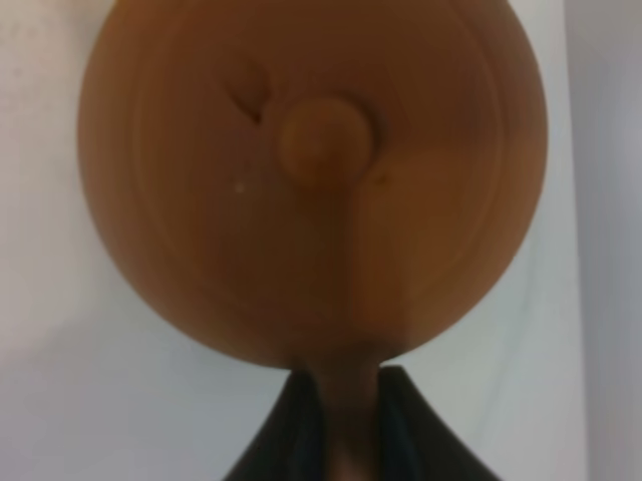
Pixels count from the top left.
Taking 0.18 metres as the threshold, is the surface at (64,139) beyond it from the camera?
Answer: no
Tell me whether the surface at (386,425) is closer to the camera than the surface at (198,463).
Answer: yes
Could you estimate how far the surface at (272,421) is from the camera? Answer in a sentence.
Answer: Seen from the camera, the surface at (272,421) lies at a depth of 0.095 metres.
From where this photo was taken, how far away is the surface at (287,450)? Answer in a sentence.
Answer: The estimated depth of the surface at (287,450) from the camera is 0.087 metres.
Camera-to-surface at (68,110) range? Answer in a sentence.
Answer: Measured from the camera, the surface at (68,110) is 0.143 metres away.
